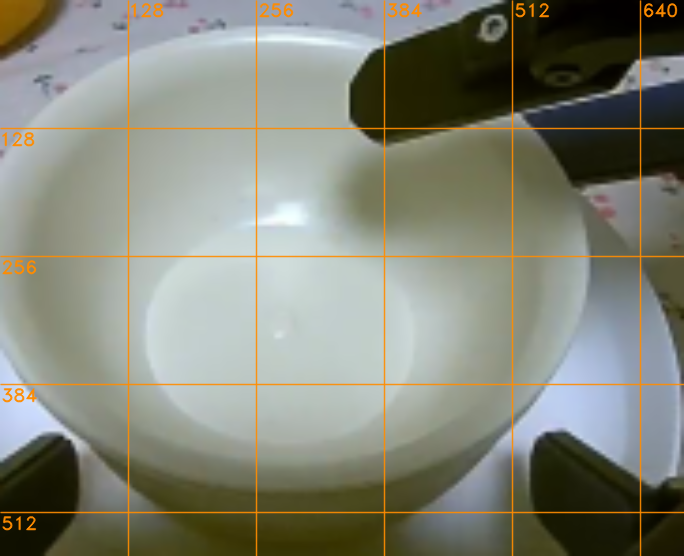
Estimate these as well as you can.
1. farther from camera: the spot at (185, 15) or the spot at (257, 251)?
The spot at (185, 15).
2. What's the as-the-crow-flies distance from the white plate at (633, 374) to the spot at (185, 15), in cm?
27 cm.
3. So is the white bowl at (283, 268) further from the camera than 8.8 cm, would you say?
Yep.
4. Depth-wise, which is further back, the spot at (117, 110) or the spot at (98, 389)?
The spot at (117, 110).
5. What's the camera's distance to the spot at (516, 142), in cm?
16 cm.
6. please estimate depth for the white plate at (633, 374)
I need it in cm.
17 cm.
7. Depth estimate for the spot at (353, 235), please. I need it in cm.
18 cm.
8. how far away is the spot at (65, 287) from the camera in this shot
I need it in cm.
15 cm.
